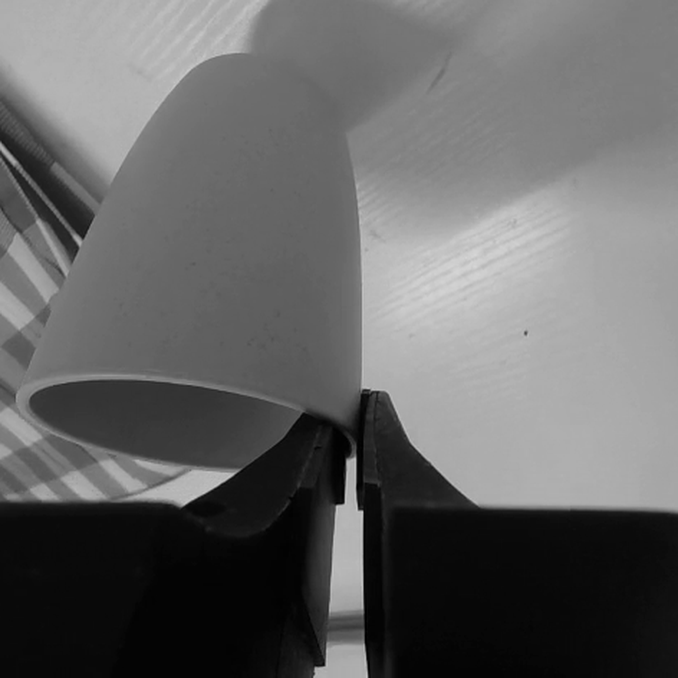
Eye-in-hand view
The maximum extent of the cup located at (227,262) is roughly 113 mm.
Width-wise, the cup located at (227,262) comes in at 66 mm.
